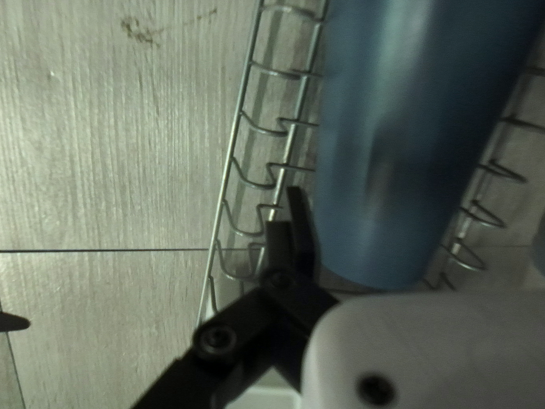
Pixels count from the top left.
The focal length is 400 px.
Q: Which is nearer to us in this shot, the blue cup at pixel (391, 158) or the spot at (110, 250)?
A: The blue cup at pixel (391, 158).
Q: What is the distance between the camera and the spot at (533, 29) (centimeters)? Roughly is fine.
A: 15 centimeters.
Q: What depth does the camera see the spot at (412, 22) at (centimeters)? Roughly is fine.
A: 15 centimeters.
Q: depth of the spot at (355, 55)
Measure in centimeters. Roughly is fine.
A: 16 centimeters.
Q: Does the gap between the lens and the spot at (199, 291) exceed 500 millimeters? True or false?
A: False.
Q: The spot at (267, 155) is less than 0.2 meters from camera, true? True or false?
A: False.
